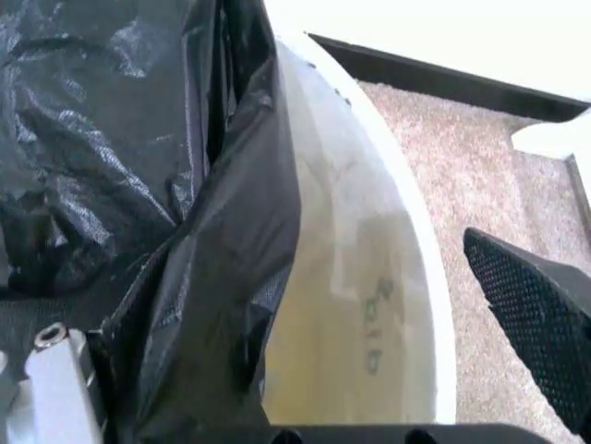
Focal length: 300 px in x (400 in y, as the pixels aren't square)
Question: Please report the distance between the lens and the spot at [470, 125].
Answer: about 60.1 cm

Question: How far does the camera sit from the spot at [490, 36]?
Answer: about 49.5 cm

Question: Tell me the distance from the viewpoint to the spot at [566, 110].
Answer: about 63.7 cm

